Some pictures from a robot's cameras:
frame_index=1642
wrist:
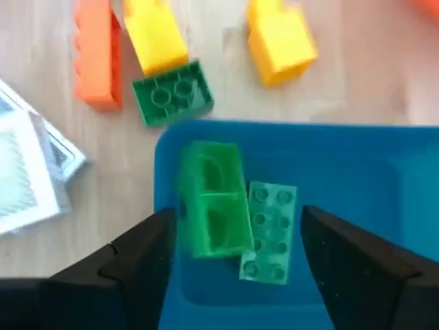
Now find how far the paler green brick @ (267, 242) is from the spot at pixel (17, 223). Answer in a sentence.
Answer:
The real-world distance between the spot at pixel (17, 223) and the paler green brick @ (267, 242) is approximately 5.8 inches.
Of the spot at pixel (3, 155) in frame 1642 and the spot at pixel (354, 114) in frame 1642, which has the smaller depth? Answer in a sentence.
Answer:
Between the spot at pixel (3, 155) in frame 1642 and the spot at pixel (354, 114) in frame 1642, the one more in the foreground is the spot at pixel (3, 155) in frame 1642.
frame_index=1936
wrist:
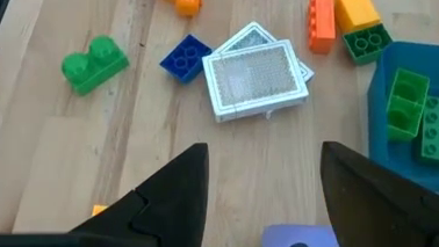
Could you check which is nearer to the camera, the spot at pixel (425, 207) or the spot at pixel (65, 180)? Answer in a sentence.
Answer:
In the comparison between the spot at pixel (425, 207) and the spot at pixel (65, 180), the closer to the camera is the spot at pixel (425, 207).
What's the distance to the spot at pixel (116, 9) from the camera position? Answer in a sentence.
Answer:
The spot at pixel (116, 9) appears at a camera distance of 17.5 inches.
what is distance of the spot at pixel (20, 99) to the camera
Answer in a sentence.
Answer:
From the look of it, the spot at pixel (20, 99) is 16.0 inches from the camera.
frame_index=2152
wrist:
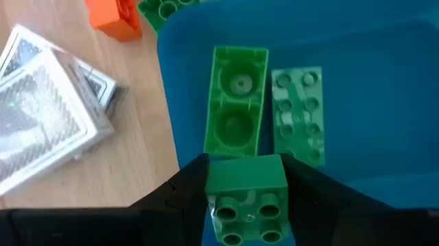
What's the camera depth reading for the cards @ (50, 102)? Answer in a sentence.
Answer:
Along the camera's viewing axis, the cards @ (50, 102) are 5.6 inches out.
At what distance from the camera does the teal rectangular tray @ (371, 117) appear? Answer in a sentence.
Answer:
The photo places the teal rectangular tray @ (371, 117) at a depth of 6.1 inches.
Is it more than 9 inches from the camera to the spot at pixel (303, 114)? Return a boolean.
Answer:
false
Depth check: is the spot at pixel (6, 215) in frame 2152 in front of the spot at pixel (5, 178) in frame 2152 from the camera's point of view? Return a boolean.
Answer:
true
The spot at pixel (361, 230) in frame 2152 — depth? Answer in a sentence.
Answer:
The z-distance from the camera to the spot at pixel (361, 230) in frame 2152 is 1.9 inches.
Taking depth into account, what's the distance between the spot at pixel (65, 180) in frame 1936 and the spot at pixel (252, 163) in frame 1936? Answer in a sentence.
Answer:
The real-world distance between the spot at pixel (65, 180) in frame 1936 and the spot at pixel (252, 163) in frame 1936 is approximately 7.2 inches.
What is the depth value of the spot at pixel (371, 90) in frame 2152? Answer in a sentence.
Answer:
The spot at pixel (371, 90) in frame 2152 has a depth from the camera of 6.1 inches.
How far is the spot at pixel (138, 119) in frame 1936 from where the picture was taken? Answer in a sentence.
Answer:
The spot at pixel (138, 119) in frame 1936 has a depth from the camera of 15.4 inches.
